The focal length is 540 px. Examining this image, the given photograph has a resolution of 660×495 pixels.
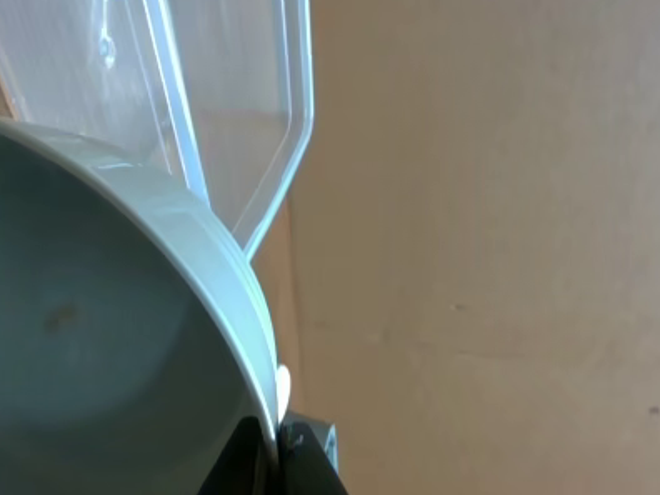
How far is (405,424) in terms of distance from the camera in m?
1.015

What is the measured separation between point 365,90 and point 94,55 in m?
0.367

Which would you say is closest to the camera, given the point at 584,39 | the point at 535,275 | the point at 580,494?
the point at 584,39

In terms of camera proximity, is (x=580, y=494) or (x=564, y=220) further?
(x=580, y=494)

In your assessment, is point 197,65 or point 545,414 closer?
point 197,65

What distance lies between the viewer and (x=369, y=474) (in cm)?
117.3

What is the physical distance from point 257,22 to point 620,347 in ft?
2.176

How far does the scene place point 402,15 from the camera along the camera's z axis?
552 mm

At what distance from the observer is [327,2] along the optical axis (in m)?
0.558

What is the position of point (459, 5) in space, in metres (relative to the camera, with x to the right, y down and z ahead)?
(0.123, -0.232, 0.535)

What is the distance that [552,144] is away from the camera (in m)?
0.603

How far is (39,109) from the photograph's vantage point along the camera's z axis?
0.842ft

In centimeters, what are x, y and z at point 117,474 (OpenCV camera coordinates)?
(-5.8, 6.2, 14.2)

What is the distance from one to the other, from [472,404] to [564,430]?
5.80 inches

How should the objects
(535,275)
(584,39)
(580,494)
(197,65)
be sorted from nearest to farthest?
(197,65), (584,39), (535,275), (580,494)

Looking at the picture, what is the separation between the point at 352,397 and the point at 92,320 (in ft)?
2.964

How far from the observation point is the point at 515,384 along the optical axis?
0.867 m

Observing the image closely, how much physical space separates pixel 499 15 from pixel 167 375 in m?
0.509

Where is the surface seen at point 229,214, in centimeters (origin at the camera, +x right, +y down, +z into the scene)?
(-6.1, -2.0, 32.4)

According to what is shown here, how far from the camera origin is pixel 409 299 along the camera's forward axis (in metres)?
0.803

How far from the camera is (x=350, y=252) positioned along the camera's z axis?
2.533 feet

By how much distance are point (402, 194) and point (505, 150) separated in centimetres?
13.1

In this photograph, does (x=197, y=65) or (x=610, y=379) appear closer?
(x=197, y=65)
